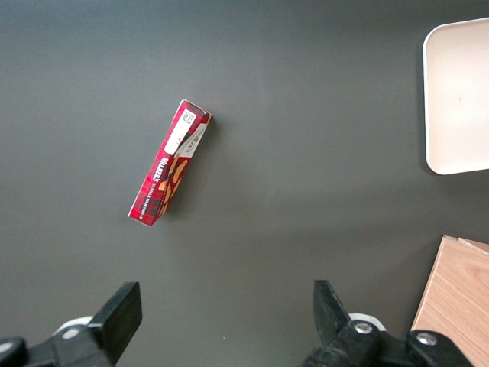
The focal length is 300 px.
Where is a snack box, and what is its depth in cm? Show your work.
Location: (169, 170)
Edge pixels: (141, 222), (197, 106)
Span in pixels = √((197 − 141)² + (222 − 106)²) = 129 px
Real span ≈ 21.1 cm
Distance = focal length × real span ÷ span in pixels = 300 × 21.1 ÷ 129 = 49.1 cm
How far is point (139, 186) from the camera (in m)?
0.573
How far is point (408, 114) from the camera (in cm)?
55.2
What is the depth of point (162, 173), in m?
0.471
